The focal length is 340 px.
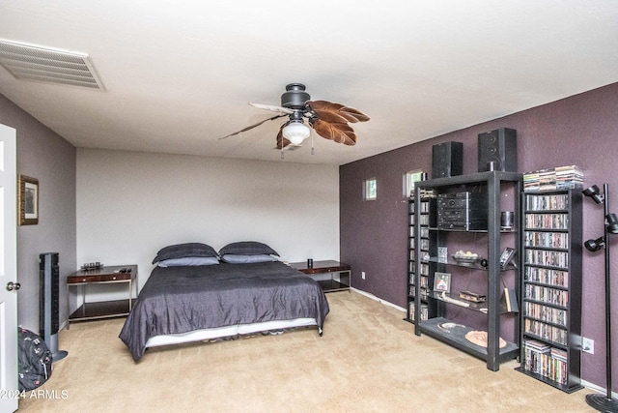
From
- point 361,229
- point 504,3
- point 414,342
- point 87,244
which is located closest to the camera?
point 504,3

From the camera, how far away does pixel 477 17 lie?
63.2 inches

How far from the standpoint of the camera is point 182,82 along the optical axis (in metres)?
2.43

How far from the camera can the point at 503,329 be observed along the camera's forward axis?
3.30 meters

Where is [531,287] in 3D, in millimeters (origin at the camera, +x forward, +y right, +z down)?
(2908, 1923, 701)

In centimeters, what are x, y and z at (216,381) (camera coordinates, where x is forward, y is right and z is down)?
(272, -75, 141)

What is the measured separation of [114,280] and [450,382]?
392 centimetres

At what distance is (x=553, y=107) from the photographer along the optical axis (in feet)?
9.43

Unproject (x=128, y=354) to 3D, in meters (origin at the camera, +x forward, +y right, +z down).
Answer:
(3.25, -1.74, 1.42)

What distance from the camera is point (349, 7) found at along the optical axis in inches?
60.1

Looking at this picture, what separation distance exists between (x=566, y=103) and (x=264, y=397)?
336 centimetres

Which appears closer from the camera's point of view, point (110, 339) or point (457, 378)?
point (457, 378)

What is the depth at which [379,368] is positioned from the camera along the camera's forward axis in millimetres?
2930

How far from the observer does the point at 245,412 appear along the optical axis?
2.31m

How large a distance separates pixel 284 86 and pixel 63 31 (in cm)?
132

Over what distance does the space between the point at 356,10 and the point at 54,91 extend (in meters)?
2.41

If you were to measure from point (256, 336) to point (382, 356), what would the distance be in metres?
1.38

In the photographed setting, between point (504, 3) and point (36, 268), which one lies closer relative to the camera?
point (504, 3)

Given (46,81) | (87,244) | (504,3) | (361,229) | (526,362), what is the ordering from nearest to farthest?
(504,3) → (46,81) → (526,362) → (87,244) → (361,229)

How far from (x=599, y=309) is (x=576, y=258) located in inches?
15.9

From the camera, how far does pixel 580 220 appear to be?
8.84 ft

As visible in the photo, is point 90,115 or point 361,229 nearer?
point 90,115

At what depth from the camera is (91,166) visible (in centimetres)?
482
